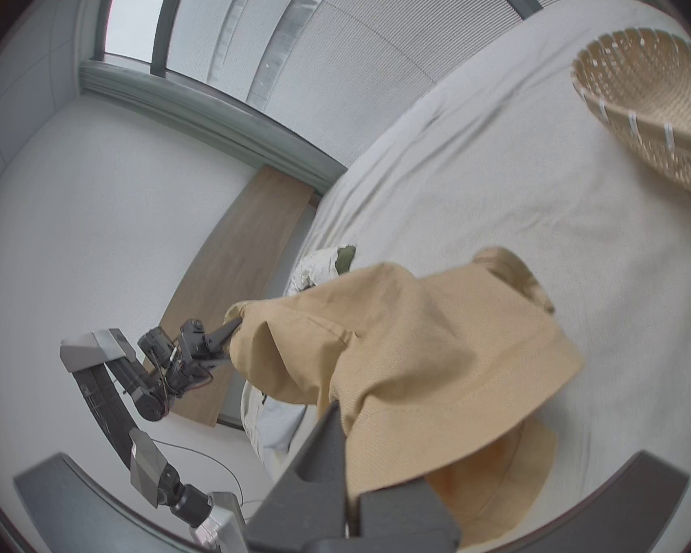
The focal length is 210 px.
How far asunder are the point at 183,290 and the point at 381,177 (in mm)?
967

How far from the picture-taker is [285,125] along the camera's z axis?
116.6cm

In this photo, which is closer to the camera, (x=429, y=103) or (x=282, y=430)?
(x=282, y=430)

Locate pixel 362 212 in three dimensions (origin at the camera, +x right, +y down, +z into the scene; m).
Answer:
(0.051, -0.192, 0.621)

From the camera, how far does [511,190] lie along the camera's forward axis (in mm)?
210

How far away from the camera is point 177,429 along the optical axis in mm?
599

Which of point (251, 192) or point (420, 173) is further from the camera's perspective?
point (251, 192)

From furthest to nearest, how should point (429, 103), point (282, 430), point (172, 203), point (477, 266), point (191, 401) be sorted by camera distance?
point (172, 203), point (191, 401), point (429, 103), point (282, 430), point (477, 266)

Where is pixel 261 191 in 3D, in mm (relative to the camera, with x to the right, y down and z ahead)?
(-520, -530, 1217)

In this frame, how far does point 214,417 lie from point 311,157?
1469 mm

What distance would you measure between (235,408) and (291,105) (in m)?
1.65

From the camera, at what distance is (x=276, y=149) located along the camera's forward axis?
1.16 m

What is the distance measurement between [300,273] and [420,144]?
50.9 cm

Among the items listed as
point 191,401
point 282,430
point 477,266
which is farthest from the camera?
point 191,401

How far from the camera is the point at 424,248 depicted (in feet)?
1.04

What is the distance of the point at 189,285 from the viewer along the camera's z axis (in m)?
0.86

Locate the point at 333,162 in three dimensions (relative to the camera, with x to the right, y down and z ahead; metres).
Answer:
(-0.078, -0.720, 1.254)

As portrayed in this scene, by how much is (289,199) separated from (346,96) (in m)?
0.69

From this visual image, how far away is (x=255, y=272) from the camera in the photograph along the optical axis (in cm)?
103.7

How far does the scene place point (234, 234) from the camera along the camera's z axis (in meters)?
1.05

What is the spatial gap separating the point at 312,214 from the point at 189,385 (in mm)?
1244

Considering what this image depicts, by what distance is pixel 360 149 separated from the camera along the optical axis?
119.8cm
